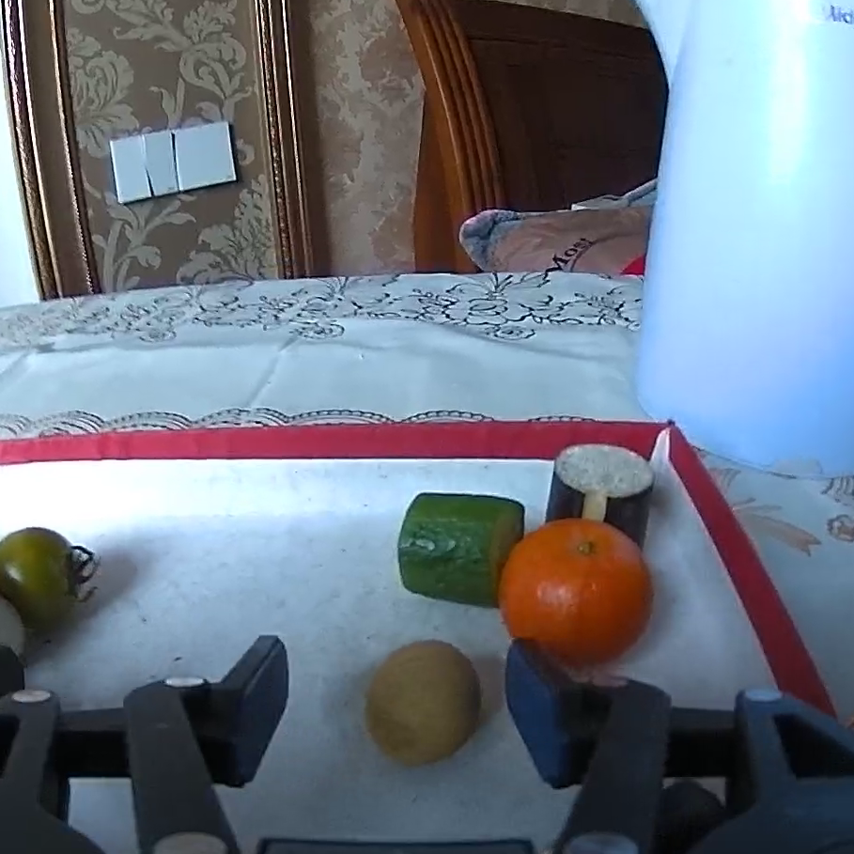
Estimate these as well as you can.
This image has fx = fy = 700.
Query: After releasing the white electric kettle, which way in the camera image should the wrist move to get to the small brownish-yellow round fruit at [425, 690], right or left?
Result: Left.
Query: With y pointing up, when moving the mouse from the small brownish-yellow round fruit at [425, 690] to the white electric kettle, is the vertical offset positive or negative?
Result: Positive.
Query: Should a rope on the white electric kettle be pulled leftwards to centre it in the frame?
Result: Yes.
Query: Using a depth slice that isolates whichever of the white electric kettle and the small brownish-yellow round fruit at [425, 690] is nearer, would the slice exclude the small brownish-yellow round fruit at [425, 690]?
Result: No.
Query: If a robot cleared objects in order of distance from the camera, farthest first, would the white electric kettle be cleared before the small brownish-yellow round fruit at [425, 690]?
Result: Yes.
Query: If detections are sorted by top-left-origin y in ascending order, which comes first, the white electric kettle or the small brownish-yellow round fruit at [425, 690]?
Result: The white electric kettle.
